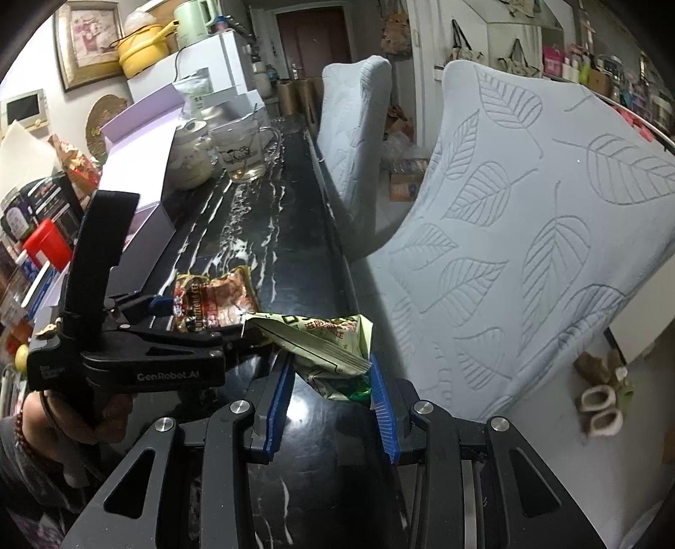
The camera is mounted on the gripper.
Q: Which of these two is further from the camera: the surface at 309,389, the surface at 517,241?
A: surface at 517,241
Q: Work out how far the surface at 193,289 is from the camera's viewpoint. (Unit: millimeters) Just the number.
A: 189
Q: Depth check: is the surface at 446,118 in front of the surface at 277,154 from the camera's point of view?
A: Yep
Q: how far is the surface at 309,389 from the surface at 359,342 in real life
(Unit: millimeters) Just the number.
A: 78
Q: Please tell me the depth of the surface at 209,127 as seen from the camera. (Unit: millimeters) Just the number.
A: 428
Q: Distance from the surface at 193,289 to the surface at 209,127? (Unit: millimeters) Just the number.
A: 442
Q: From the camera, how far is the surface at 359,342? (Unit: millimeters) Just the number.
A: 118
